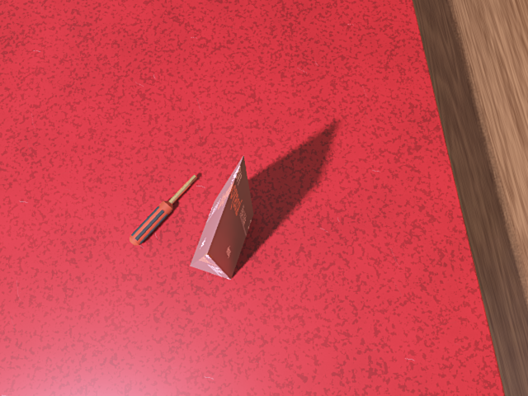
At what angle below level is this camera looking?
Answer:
73 deg.
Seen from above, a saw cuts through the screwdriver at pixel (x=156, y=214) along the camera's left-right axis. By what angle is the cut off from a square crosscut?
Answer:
44 deg.
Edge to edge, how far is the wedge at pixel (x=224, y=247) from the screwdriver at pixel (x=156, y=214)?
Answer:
1.1 in.
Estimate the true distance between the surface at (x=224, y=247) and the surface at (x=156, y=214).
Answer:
4.7 in.
